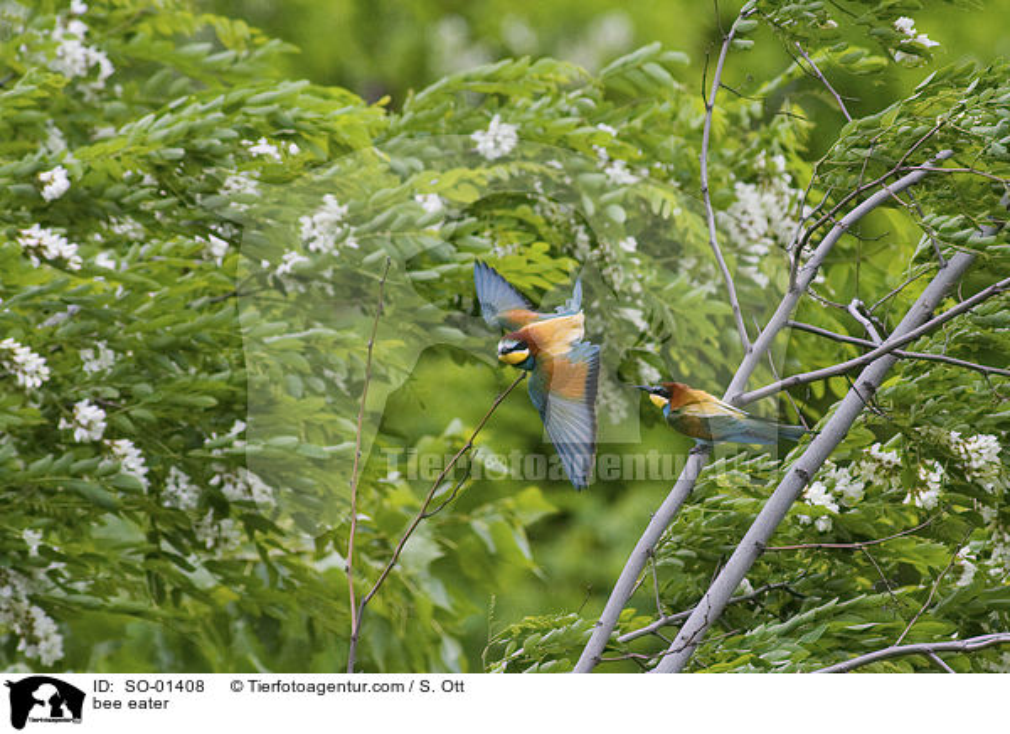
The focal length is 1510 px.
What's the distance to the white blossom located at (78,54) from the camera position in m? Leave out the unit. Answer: 2.01
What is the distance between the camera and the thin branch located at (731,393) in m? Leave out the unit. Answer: 1.28
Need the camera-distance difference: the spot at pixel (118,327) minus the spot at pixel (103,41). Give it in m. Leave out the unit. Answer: -0.40
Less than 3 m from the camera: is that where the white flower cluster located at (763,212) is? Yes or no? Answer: yes
